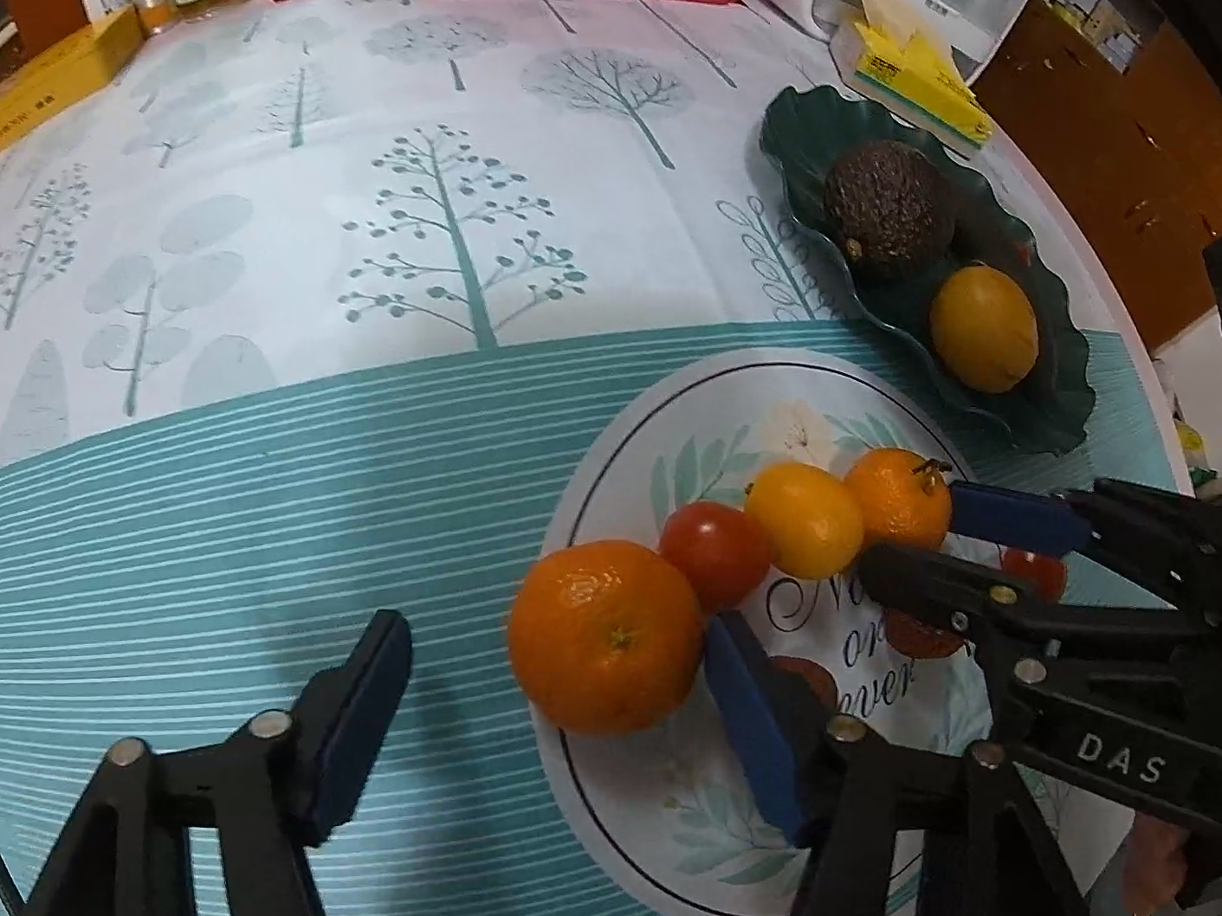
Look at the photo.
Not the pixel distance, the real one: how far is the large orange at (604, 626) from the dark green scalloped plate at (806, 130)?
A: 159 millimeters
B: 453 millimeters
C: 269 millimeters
C
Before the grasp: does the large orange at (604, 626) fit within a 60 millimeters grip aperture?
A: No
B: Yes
B
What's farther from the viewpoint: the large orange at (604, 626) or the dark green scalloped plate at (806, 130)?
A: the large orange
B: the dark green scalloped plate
B
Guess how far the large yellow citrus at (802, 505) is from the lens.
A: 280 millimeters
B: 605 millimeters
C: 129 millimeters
C
